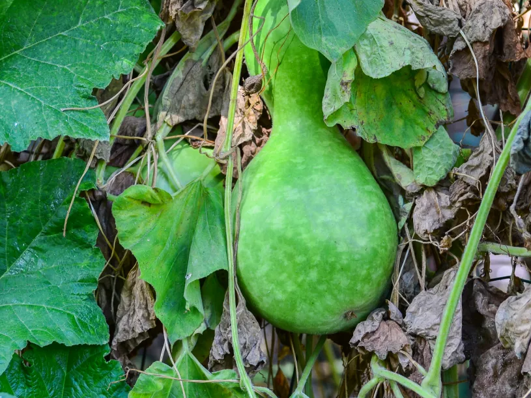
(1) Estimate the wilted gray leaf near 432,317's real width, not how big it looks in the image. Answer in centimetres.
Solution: The wilted gray leaf near 432,317: about 5.0 cm.
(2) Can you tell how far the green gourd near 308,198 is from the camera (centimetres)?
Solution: 94.2 cm, roughly.
